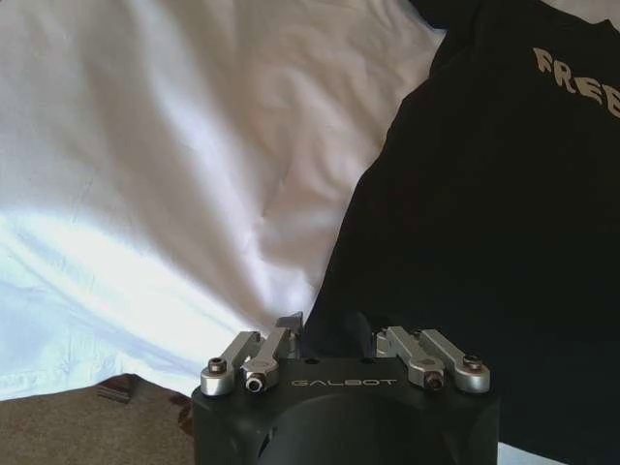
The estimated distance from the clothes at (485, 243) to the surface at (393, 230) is 7.6 cm.
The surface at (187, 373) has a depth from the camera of 27.4 cm.
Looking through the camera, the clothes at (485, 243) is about 28.4 cm away.
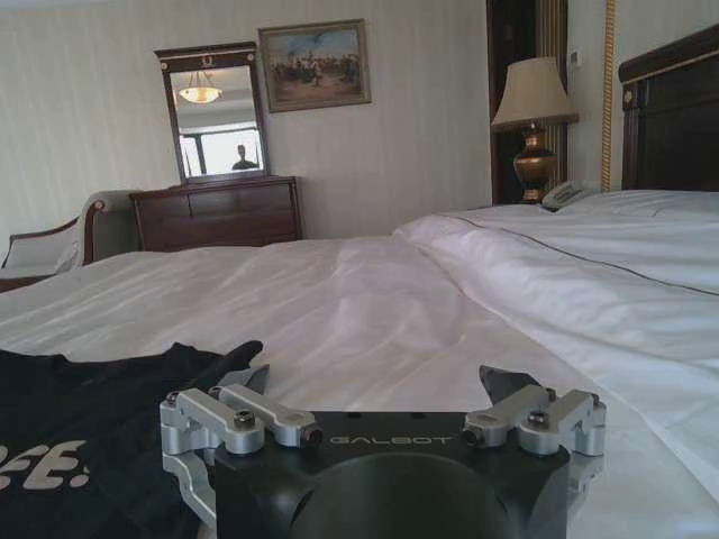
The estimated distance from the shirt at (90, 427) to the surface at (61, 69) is 379.6 cm.
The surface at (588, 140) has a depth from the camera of 216.8 cm.
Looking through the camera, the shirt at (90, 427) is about 44.0 cm away.
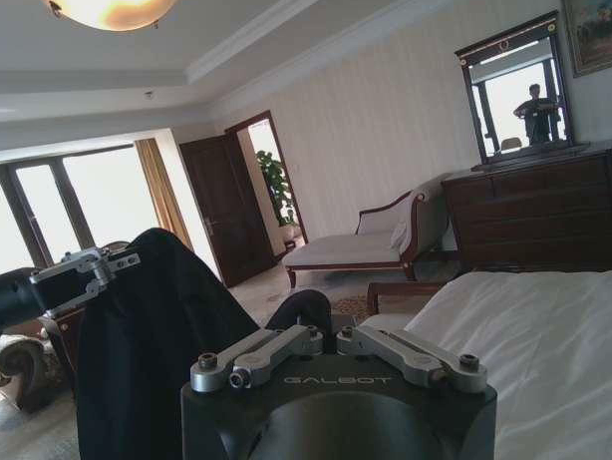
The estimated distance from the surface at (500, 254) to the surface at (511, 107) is 120.7 cm.
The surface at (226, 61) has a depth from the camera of 371.9 cm.
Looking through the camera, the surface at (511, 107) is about 316.5 cm away.
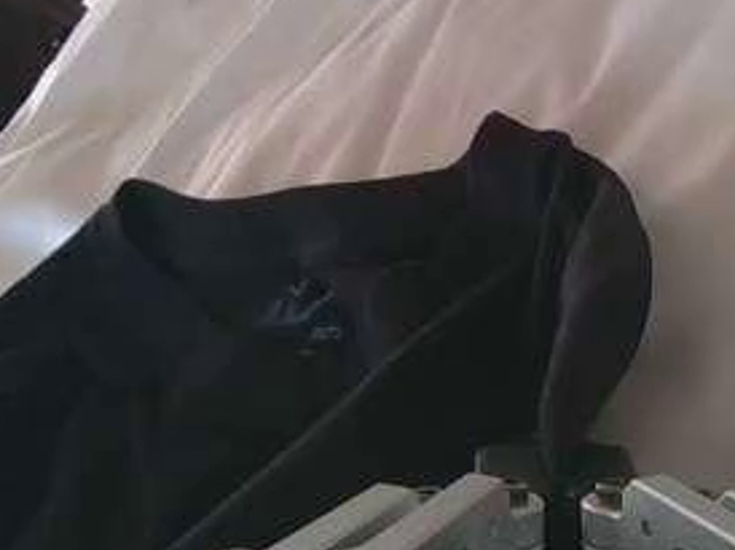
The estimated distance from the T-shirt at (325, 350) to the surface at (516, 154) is 8.8 cm.
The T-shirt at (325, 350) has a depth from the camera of 32.3 cm.
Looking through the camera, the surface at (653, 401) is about 22.3 cm away.
